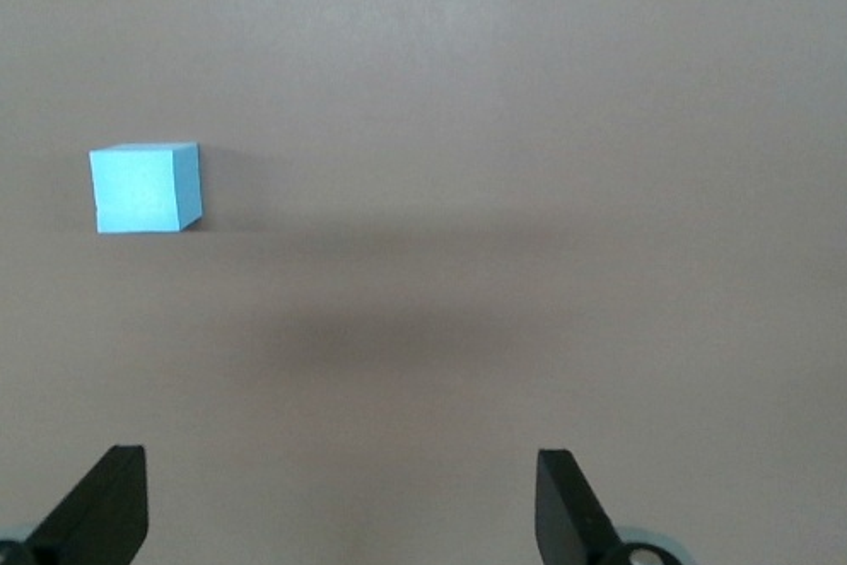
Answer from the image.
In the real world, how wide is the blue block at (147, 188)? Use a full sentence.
The blue block at (147, 188) is approximately 76 millimeters in width.
